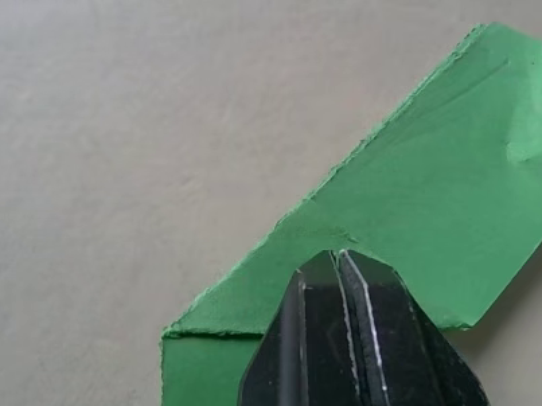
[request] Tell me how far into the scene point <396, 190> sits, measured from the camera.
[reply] Approx. 11.4 cm
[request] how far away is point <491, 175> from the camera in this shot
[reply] Approx. 11.6 cm
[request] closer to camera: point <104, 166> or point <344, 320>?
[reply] Point <344, 320>
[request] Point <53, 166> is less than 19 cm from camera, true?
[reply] Yep
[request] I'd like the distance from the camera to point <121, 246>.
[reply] Approx. 10.8 cm
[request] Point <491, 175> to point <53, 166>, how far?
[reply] Approx. 9.6 cm
